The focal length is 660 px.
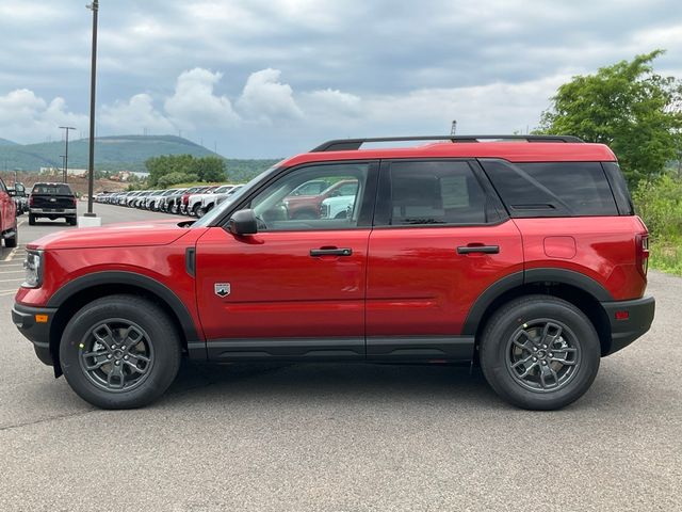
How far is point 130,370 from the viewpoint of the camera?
4.64m

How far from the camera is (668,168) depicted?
28.4 meters

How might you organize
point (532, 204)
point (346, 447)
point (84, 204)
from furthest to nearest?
point (84, 204) → point (532, 204) → point (346, 447)

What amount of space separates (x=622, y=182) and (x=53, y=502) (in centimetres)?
411

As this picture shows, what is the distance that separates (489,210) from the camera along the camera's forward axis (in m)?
4.63

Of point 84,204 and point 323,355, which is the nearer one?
point 323,355

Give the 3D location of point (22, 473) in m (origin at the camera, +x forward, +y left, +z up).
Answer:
(3.56, 1.72, -1.17)

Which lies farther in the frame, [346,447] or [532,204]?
[532,204]

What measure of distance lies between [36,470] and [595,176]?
4.03 m

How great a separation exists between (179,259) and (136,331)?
1.93 ft

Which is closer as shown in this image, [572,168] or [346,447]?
[346,447]

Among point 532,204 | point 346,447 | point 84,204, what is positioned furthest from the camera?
point 84,204

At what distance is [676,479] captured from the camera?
3.50 meters

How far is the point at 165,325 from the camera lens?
454 cm

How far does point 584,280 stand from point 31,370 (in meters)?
4.50

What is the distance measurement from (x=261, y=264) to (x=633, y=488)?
2573 millimetres

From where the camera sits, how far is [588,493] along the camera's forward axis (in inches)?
131

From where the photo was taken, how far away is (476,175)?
471cm

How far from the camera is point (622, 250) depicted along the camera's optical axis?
14.8ft

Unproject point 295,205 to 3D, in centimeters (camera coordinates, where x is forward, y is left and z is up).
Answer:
(468, 32, 36)

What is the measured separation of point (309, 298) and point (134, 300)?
1226 millimetres

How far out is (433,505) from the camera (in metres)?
3.20

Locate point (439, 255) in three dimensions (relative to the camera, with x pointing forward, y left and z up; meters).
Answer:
(4.47, -0.67, 0.00)
